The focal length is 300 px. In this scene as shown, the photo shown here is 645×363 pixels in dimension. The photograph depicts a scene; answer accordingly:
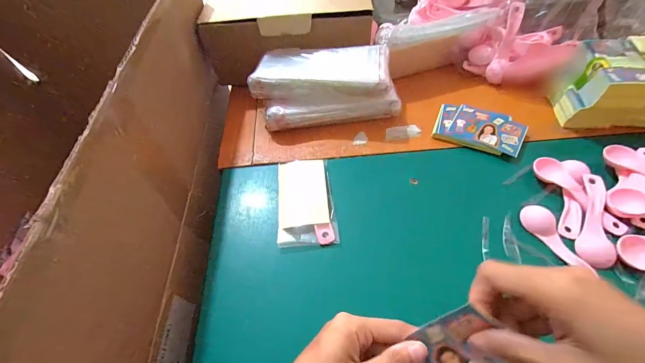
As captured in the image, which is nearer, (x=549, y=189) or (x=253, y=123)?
(x=549, y=189)

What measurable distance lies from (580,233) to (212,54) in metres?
0.54

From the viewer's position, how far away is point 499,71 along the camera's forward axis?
1.537 ft

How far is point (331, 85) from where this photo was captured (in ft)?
1.29

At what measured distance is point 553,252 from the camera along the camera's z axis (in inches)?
12.62

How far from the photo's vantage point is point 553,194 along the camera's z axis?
359mm

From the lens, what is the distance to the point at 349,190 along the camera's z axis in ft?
1.26

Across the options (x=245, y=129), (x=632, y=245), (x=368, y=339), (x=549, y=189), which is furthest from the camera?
(x=245, y=129)

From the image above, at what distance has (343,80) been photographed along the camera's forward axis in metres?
0.39

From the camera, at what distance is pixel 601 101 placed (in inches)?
14.87

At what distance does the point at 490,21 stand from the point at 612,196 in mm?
296

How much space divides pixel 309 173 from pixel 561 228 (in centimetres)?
30.4

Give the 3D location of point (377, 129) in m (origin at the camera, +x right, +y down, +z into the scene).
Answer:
(0.081, -0.077, 0.440)

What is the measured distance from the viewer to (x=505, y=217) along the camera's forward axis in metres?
0.35

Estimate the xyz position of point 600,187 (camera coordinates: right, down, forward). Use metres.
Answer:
(0.325, 0.006, 0.346)

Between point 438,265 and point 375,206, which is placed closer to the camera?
point 438,265

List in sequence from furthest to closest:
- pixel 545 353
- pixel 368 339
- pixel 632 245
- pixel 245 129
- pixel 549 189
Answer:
pixel 245 129 > pixel 549 189 > pixel 632 245 > pixel 368 339 > pixel 545 353

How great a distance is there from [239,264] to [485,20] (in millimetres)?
500

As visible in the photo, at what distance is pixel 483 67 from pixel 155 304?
56.2 cm

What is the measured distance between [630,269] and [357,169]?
0.31m

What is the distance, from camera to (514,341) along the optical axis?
179mm

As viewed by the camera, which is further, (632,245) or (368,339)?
(632,245)

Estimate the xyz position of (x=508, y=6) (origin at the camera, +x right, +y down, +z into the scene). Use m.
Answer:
(0.274, -0.259, 0.438)
